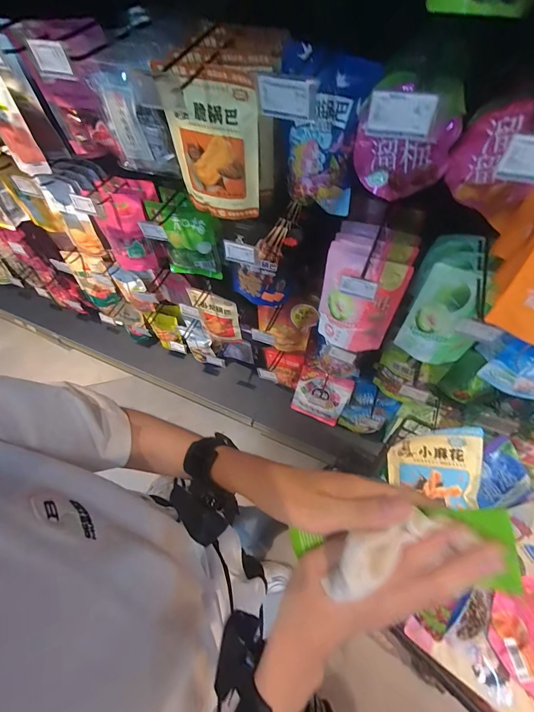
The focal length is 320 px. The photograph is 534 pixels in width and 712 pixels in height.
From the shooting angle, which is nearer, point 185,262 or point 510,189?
point 510,189

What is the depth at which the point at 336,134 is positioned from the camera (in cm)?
54.9

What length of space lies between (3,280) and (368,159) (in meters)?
2.221

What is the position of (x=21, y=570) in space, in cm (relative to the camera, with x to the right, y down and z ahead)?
(-15.1, 13.2, 19.7)

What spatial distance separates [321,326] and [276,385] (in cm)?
71.9

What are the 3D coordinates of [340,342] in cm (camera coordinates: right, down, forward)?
(18.4, -3.4, 80.8)

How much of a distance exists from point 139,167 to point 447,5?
66.7 centimetres

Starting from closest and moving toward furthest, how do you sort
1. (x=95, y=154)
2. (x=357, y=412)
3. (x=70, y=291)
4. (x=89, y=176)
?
(x=95, y=154) < (x=89, y=176) < (x=357, y=412) < (x=70, y=291)

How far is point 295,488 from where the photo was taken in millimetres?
269

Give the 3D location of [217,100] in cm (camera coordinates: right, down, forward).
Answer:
(-8.4, -43.9, 55.2)

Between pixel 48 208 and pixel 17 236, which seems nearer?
pixel 48 208

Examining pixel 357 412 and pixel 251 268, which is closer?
pixel 251 268

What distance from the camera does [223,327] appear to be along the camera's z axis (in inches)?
46.66

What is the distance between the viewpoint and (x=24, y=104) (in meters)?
0.777

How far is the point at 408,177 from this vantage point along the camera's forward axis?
1.746ft

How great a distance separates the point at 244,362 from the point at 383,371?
2.353ft

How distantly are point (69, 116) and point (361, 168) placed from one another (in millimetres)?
675

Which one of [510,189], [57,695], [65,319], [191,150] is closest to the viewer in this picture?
[57,695]

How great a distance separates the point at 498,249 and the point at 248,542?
4.603 ft

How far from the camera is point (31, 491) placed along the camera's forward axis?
0.788ft

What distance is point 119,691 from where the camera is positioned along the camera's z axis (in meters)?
0.216

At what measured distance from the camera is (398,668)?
3.846ft

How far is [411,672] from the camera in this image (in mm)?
1152
